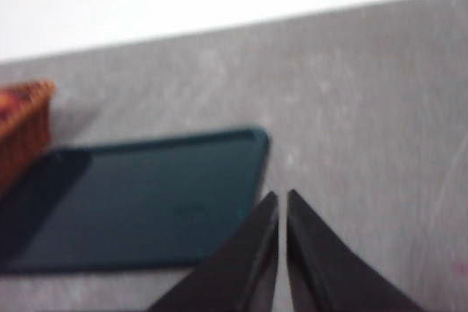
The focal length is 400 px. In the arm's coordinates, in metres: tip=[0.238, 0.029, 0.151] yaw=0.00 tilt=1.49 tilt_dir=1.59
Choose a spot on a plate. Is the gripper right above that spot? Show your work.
Plate: at (141, 202)
Going straight down, the gripper lands: below the picture
Offset right in the picture ≈ -0.155 m
Offset up in the picture ≈ 0.182 m
Picture right, in the arm's axes = (cos(yaw), sin(yaw)) = (cos(0.00), sin(0.00)) = (1.000, 0.000)
Picture up, in the arm's axes = (-sin(yaw), cos(yaw)) = (0.000, 1.000)
Move = offset right × picture right + offset up × picture up = -0.155 × (1.000, 0.000) + 0.182 × (0.000, 1.000) = (-0.155, 0.182) m
Goal = tip + move = (0.238, 0.029) + (-0.155, 0.182) = (0.083, 0.211) m
Length of the move = √((-0.155)² + 0.182²) = 0.239 m
Lined up (within 0.02 m)? 0.239 ≥ 0.02, so no
